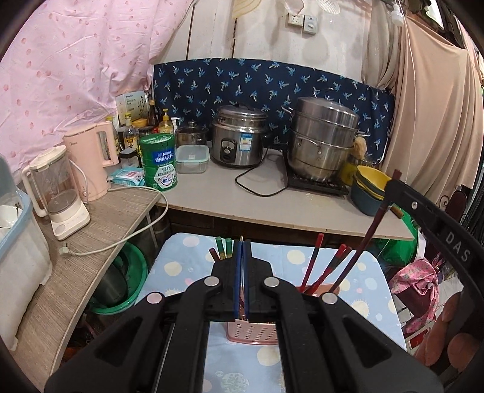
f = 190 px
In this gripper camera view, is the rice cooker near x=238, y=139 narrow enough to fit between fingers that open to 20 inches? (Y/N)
Y
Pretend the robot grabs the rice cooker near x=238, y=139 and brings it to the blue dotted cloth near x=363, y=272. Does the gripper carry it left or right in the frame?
Right
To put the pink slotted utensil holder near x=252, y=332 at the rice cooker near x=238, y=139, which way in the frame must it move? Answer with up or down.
Up
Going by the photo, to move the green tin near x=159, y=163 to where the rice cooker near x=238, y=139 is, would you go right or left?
Right
